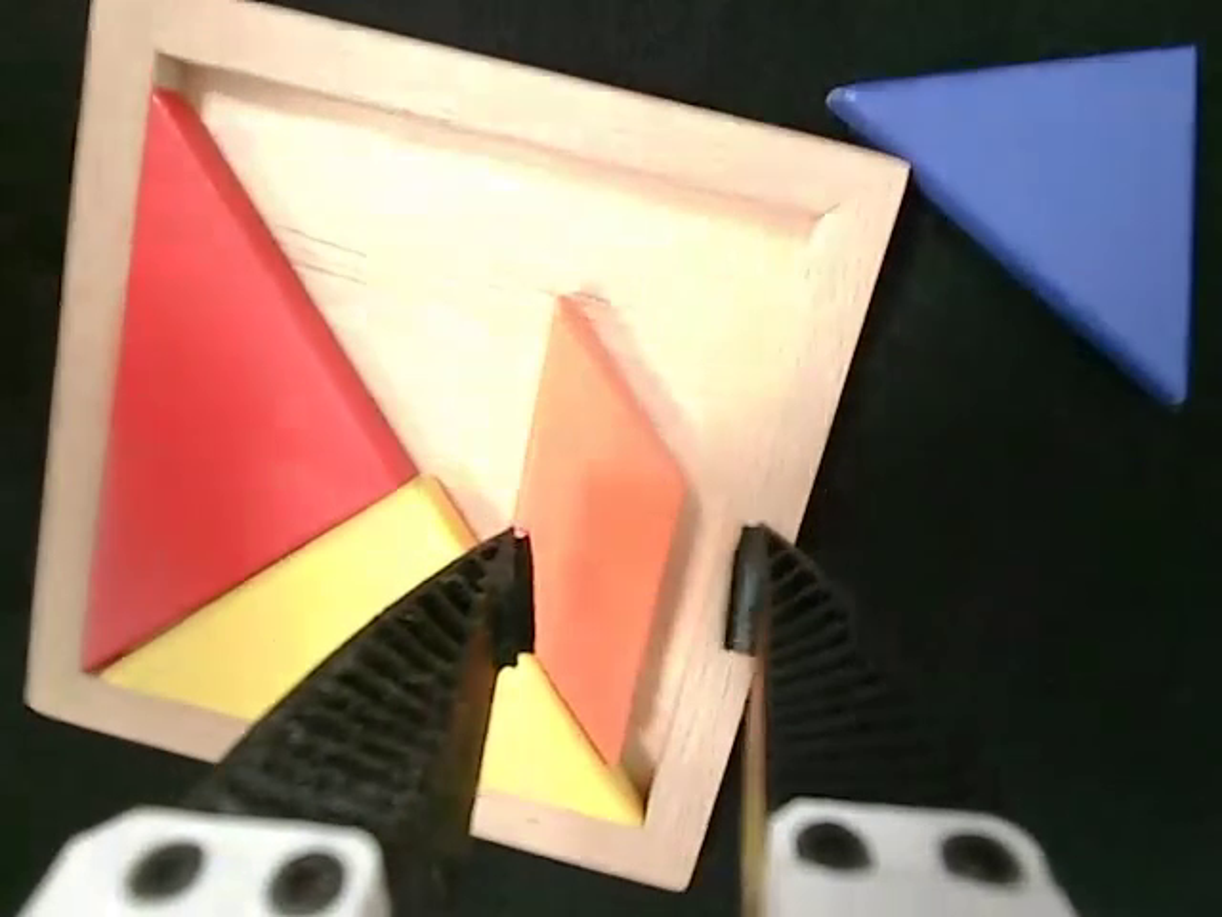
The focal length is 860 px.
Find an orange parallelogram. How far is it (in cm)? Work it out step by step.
Location: (602, 497)
Endpoints: (520, 519), (672, 548)
Span in the image = √((672 − 520)² + (548 − 519)²) = 155 px
Actual span ≈ 2.6 cm
Depth = focal length × actual span / span in the image = 860 × 2.6 / 155 = 14.4 cm
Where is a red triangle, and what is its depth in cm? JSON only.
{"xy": [210, 423], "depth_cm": 14.5}
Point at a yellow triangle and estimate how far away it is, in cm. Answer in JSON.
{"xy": [304, 612], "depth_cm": 15.0}
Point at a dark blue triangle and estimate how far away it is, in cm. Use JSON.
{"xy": [1070, 170], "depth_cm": 12.7}
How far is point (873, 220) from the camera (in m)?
0.131
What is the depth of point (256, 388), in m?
0.143
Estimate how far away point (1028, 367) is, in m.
0.136
